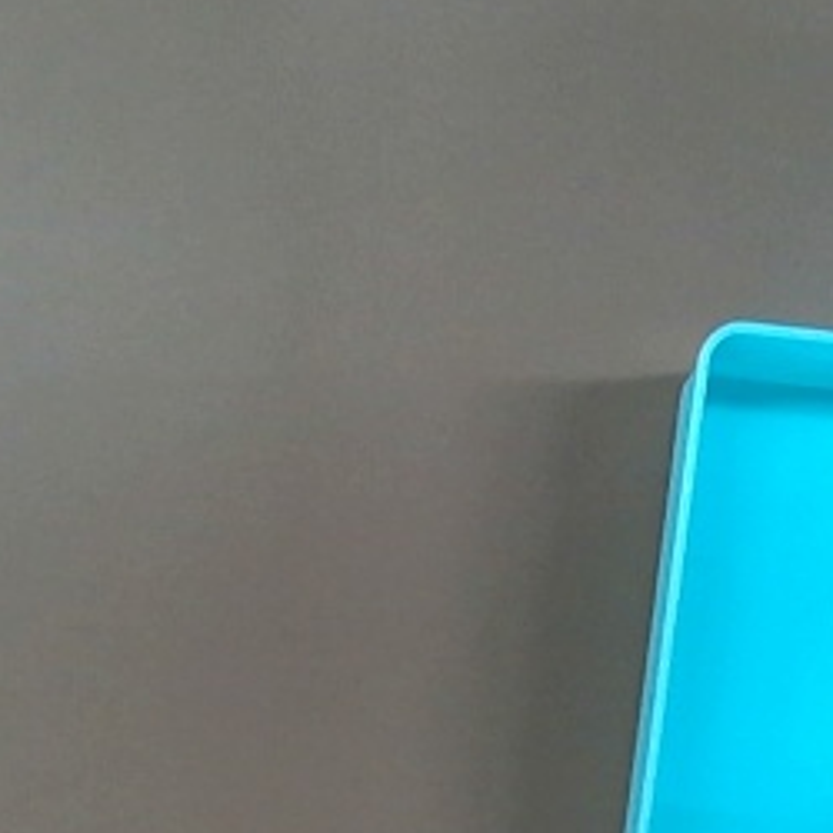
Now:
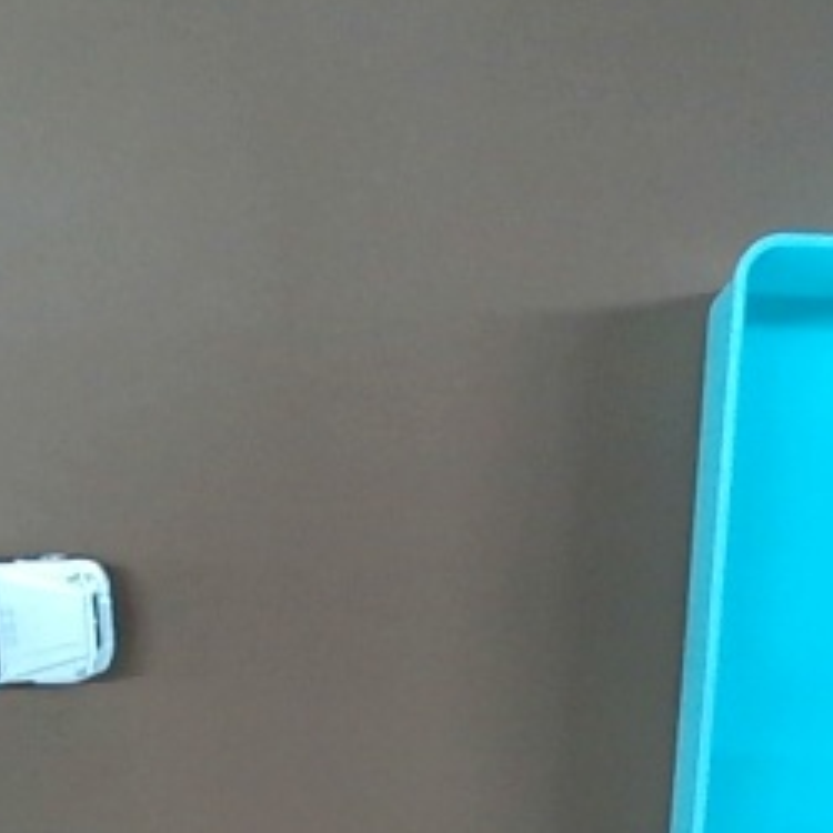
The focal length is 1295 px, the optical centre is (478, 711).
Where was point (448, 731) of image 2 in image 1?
[412, 768]
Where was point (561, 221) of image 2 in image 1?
[547, 299]
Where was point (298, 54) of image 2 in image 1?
[313, 131]
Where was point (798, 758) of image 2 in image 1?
[743, 816]
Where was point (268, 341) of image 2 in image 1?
[267, 391]
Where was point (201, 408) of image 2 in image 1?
[200, 448]
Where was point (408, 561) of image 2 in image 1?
[384, 605]
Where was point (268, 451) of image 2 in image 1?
[260, 493]
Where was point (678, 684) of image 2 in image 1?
[632, 738]
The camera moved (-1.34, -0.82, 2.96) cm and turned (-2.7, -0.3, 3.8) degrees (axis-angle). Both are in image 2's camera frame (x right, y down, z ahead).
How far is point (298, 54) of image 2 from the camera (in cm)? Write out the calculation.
Same point in image 1: (313, 131)
Lens distortion: small
Without the rotation = (313, 131) rotated by (2.7, 0.3, -3.8) degrees = (275, 69)
Shift in x = 275 - 298 = -23 px
Pixels from centre = 275 - 478 = -203 px
Depth = (focal length * move right - pixels from centre * move ahead) / shift = (1295 * (-1.34) - (-203) * 2.96) / (-23) = (-1735.3 - (-600.88)) / (-23) = -1134.42 / (-23) = 49.3 cm
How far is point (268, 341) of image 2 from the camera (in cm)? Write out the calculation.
Same point in image 1: (267, 391)
Lens distortion: small
Without the rotation = (267, 391) rotated by (2.7, 0.3, -3.8) degrees = (248, 341)
Shift in x = 248 - 268 = -20 px
Pixels from centre = 248 - 478 = -230 px
Depth = (focal length * move right - pixels from centre * move ahead) / shift = (1295 * (-1.34) - (-230) * 2.96) / (-20) = (-1735.3 - (-680.8)) / (-20) = -1054.5 / (-20) = 52.7 cm
